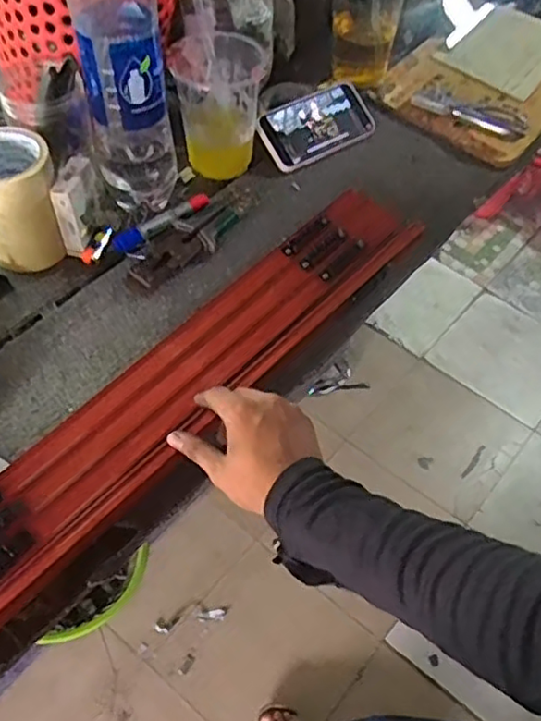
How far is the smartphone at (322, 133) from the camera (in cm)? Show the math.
Edge pixels: (265, 149), (364, 102)
Real span parallel to the image plane ≈ 14.7 cm
Span in the image = √((364 − 265)² + (149 − 102)²) = 110 px
Focal length ≈ 630 px
Distance = focal length × real span ÷ span in the image = 630 × 14.7 ÷ 110 = 84.2 cm
